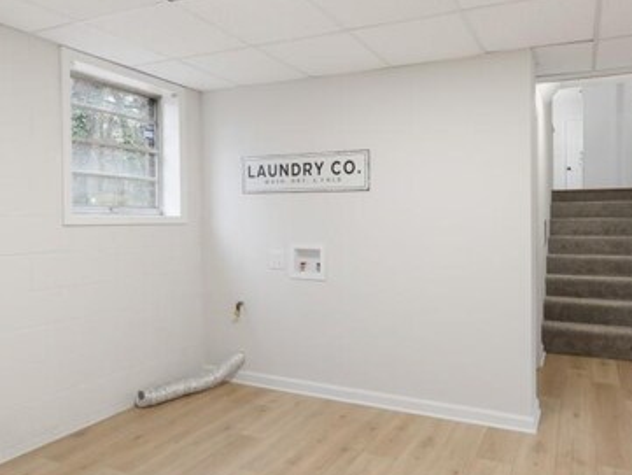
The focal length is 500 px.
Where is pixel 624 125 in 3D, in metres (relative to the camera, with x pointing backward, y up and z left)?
(-7.51, 1.76, -4.85)

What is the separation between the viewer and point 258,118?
4074 mm

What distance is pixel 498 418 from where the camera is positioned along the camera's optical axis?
9.82 ft

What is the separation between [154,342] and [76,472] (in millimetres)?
1255

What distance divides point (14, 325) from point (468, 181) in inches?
110

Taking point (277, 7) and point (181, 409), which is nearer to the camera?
point (277, 7)

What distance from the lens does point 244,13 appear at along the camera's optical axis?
2720 millimetres

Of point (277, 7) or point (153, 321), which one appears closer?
point (277, 7)

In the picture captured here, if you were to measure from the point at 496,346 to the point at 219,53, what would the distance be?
254cm

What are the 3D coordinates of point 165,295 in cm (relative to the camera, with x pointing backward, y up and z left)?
(-400, -46, 113)

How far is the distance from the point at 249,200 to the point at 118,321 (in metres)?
1.31

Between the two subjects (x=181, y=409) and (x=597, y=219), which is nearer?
(x=181, y=409)

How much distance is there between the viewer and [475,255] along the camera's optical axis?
312 centimetres

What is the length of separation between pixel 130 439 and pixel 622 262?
198 inches

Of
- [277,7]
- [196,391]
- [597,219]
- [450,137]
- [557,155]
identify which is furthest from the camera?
[557,155]

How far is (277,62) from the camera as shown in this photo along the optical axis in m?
3.49

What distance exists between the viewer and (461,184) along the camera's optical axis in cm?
319

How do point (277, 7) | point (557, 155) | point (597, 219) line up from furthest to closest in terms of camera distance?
1. point (557, 155)
2. point (597, 219)
3. point (277, 7)

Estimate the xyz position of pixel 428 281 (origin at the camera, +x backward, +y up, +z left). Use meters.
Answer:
(-3.30, -0.30, -0.77)

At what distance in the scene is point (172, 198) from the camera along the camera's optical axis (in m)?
4.20

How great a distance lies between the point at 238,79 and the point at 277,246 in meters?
1.26

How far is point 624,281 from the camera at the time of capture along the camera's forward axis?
194 inches

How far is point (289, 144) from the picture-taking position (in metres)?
3.93
